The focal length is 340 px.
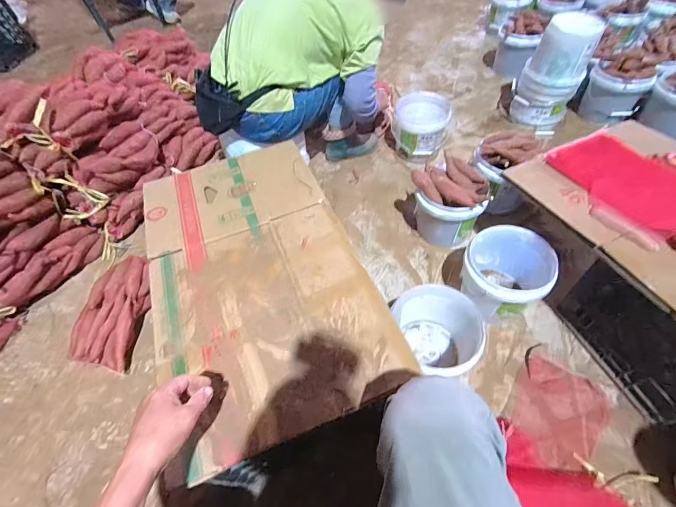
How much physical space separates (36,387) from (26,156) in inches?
28.85

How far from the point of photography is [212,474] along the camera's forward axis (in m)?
0.521

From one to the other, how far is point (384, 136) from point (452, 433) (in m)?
1.369

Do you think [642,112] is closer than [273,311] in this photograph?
No

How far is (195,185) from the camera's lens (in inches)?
36.76

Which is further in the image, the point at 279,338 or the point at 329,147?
the point at 329,147

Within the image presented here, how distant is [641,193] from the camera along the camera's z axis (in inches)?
30.85

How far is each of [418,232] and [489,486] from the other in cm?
91.7

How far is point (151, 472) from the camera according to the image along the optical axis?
36.5cm

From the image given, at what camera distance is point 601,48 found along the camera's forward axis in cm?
142.8

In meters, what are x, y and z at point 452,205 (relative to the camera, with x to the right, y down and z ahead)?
(0.329, -0.137, 0.973)

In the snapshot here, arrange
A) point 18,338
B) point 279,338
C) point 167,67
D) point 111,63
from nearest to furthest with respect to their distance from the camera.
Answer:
point 279,338 → point 18,338 → point 111,63 → point 167,67

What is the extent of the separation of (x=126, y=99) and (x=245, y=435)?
1256 mm

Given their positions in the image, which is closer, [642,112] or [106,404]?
[106,404]

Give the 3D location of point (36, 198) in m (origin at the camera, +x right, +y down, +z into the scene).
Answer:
(-0.961, -0.176, 1.083)

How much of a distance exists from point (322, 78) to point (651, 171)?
92.5 cm

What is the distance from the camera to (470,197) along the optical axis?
93.5cm

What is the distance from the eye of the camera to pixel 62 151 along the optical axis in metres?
1.103

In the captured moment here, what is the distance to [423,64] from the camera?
1.904 m

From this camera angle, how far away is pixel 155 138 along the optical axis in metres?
1.341

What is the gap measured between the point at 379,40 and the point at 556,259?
80.3cm

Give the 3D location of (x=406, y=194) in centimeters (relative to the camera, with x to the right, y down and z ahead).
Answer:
(26.4, -23.0, 131.3)

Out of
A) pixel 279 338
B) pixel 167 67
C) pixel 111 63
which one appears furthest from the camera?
pixel 167 67
